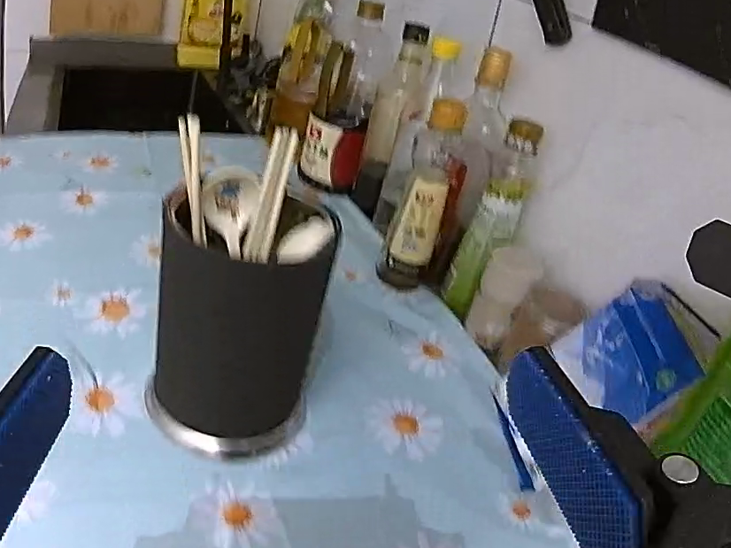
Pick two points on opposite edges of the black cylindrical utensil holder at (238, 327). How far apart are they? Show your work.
Actual size ≈ 9.6 cm
Opposite edges: (159, 317), (315, 330)
Size in pixels = √((315 - 159)² + (330 - 317)²) = 157 px
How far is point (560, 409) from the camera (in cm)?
8.8
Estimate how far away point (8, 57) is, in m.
1.108
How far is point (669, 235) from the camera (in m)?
0.366
